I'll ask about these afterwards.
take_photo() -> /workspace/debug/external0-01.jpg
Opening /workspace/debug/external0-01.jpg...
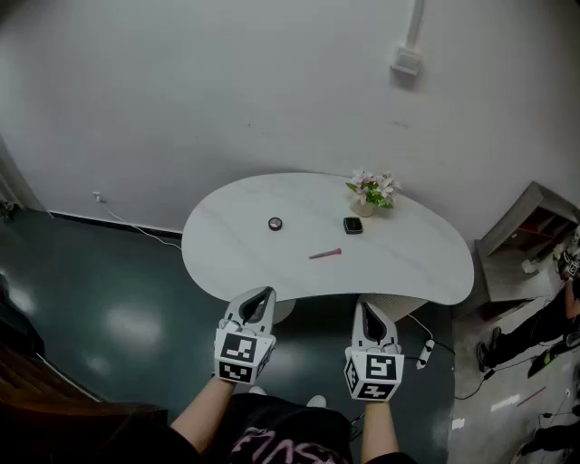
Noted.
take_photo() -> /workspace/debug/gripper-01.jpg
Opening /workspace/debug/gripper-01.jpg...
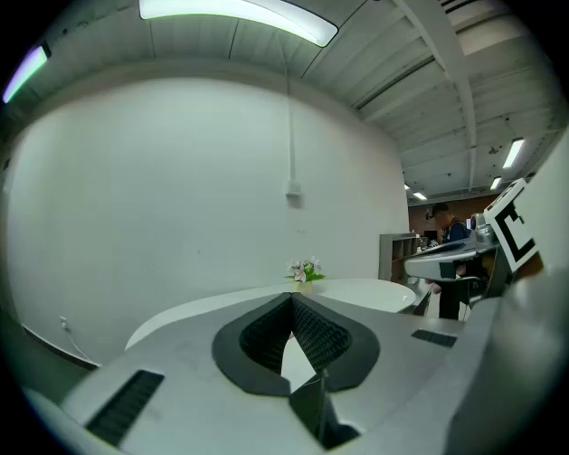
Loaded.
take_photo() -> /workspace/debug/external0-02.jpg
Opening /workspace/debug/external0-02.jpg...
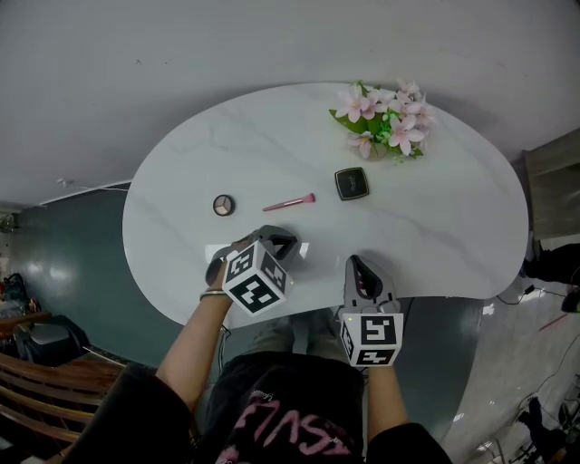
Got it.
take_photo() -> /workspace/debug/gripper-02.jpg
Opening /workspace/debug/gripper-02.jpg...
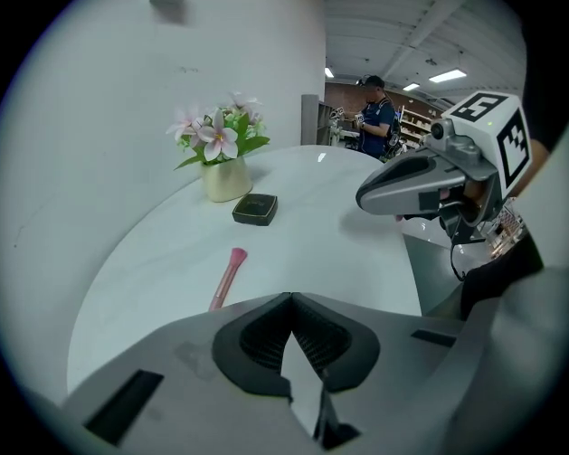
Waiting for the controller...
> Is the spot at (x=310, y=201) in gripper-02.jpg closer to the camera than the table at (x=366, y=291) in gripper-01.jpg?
Yep.
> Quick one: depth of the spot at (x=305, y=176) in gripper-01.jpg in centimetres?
87.3 cm.
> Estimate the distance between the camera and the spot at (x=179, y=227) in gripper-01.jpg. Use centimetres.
57.3 cm.
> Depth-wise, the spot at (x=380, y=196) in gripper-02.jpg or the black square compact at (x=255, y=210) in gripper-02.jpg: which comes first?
The spot at (x=380, y=196) in gripper-02.jpg.
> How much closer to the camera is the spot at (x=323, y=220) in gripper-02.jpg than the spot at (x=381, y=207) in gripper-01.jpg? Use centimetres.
104.7 cm.
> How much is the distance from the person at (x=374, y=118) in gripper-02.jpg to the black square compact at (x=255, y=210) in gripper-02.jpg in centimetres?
182.7 cm.
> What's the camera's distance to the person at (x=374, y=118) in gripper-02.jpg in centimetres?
110.6 cm.
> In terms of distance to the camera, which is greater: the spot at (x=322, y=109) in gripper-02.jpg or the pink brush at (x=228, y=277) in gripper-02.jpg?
The spot at (x=322, y=109) in gripper-02.jpg.
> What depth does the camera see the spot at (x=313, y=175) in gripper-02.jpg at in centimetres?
33.5 cm.
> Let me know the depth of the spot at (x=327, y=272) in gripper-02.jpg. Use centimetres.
15.4 cm.
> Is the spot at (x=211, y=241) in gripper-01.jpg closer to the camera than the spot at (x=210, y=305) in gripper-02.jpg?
Nope.
